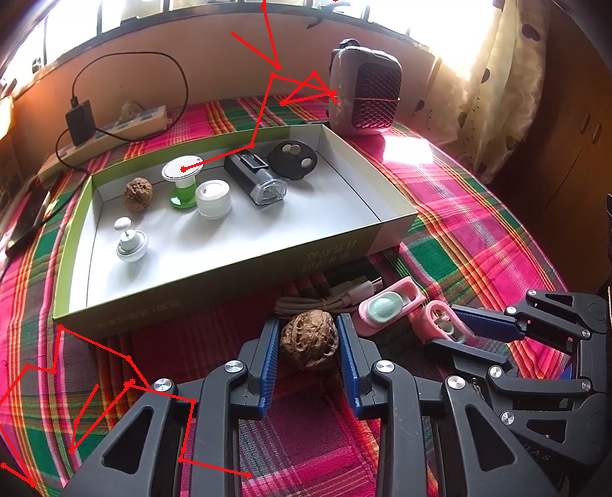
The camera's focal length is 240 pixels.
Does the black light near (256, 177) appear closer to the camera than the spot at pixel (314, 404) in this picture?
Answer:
No
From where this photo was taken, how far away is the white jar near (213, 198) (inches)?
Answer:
The image puts the white jar near (213, 198) at a depth of 6.2in.
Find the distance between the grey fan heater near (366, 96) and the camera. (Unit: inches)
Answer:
The depth at the grey fan heater near (366, 96) is 9.9in.
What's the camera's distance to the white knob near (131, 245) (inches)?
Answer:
The camera is separated from the white knob near (131, 245) by 5.0in.
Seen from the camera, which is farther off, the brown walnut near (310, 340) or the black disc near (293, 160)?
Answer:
Between the brown walnut near (310, 340) and the black disc near (293, 160), the more distant from the lens is the black disc.
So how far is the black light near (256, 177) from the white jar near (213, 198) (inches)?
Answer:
The vector from the black light near (256, 177) to the white jar near (213, 198) has a length of 1.5in.
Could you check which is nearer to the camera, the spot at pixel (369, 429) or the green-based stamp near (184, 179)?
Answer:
Of the spot at pixel (369, 429) and the green-based stamp near (184, 179), the lower depth value goes to the spot at pixel (369, 429).
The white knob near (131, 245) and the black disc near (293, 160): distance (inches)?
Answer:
The segment joining the white knob near (131, 245) and the black disc near (293, 160) has a length of 5.9in.
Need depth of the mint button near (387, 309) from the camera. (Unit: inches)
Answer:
Relative to the camera, the mint button near (387, 309) sits at a depth of 4.6in.
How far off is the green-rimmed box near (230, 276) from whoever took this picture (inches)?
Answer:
From the viewpoint of this photo, the green-rimmed box near (230, 276) is 4.4in away.
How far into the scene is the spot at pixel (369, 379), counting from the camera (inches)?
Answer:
The distance from the camera to the spot at pixel (369, 379) comes out to 2.8in.
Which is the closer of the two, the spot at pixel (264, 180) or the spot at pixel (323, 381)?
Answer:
In the depth comparison of the spot at pixel (264, 180) and the spot at pixel (323, 381), the closer one is the spot at pixel (323, 381).
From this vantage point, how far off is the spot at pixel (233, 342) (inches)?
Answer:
The spot at pixel (233, 342) lies at roughly 4.6in from the camera.
